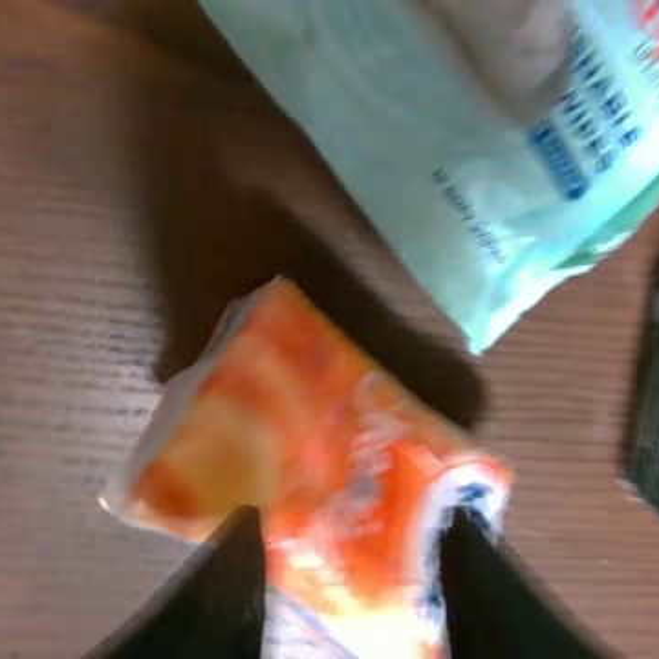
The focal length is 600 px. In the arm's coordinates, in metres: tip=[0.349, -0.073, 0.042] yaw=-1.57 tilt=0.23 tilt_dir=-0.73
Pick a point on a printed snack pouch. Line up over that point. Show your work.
Printed snack pouch: at (290, 432)
Going straight down, the gripper lands at: (331, 490)
Offset right in the image ≈ -0.007 m
Offset up in the image ≈ 0.010 m
Image right, in the arm's axes = (cos(yaw), sin(yaw)) = (cos(-1.57), sin(-1.57)) = (0.001, -1.000)
Image up, in the arm's axes = (-sin(yaw), cos(yaw)) = (1.000, 0.001)
Move = offset right × image right + offset up × image up = -0.007 × (0.001, -1.000) + 0.010 × (1.000, 0.001) = (0.010, 0.007) m
New position = tip + move = (0.349, -0.073) + (0.010, 0.007) = (0.359, -0.066) m
Distance to move = √(0.010² + 0.007²) = 0.012 m
Lined up to begin with (within 0.02 m)? 0.012 < 0.02, so yes
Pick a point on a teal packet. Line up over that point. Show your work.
Teal packet: at (500, 200)
Going straight down, the gripper lands at: (331, 490)
Offset right in the image ≈ 0.030 m
Offset up in the image ≈ 0.052 m
Image right, in the arm's axes = (cos(yaw), sin(yaw)) = (cos(-1.57), sin(-1.57)) = (0.001, -1.000)
Image up, in the arm's axes = (-sin(yaw), cos(yaw)) = (1.000, 0.001)
Move = offset right × image right + offset up × image up = 0.030 × (0.001, -1.000) + 0.052 × (1.000, 0.001) = (0.052, -0.030) m
New position = tip + move = (0.349, -0.073) + (0.052, -0.030) = (0.401, -0.103) m
Distance to move = √(0.052² + (-0.030)²) = 0.060 m
Lined up to begin with (within 0.02 m)? 0.060 ≥ 0.02, so no
